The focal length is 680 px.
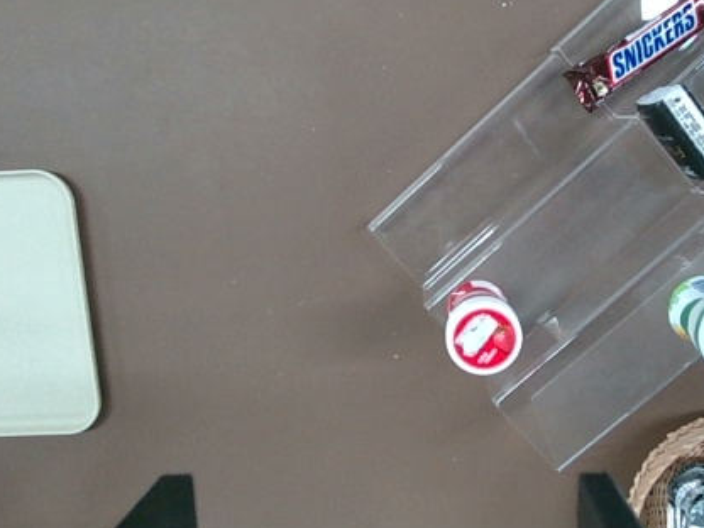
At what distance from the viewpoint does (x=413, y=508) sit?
25.92 inches

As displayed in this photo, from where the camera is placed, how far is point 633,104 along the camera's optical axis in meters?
0.54

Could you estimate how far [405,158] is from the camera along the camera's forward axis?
0.60 m

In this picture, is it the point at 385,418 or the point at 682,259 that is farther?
the point at 385,418

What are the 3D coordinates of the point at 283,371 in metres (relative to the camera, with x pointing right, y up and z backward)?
(-0.064, -0.102, -0.650)

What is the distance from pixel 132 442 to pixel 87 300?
0.477 feet

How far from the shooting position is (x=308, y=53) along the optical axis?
23.30 inches

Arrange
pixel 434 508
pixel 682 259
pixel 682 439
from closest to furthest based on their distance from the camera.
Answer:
1. pixel 682 259
2. pixel 682 439
3. pixel 434 508

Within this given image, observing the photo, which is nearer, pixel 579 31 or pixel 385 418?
pixel 579 31

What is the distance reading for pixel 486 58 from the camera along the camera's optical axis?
0.57 meters

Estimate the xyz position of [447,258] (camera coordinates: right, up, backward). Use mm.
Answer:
(87, 5, -607)

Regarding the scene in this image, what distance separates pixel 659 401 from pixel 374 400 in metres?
0.27

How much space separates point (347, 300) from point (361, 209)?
86 millimetres

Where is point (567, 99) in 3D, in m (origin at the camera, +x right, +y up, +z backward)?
(0.188, 0.145, -0.567)

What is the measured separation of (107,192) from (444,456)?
397mm

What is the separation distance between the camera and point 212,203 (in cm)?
63.0

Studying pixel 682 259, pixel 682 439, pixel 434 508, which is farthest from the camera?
pixel 434 508

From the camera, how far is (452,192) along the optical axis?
59.8cm

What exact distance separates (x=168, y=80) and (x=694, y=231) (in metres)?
0.47

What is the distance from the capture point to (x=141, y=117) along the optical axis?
62.5cm

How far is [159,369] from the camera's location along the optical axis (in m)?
0.67

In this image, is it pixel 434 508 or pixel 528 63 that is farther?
pixel 434 508

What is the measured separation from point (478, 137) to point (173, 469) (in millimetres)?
451
